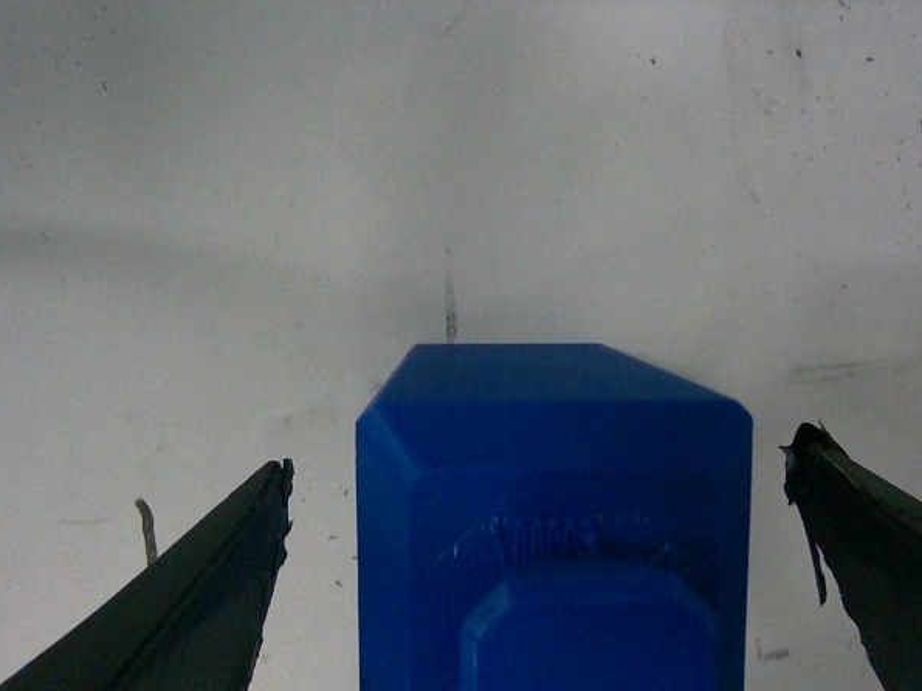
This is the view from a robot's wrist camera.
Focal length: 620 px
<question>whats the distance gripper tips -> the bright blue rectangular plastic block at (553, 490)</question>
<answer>1.4 in away.</answer>
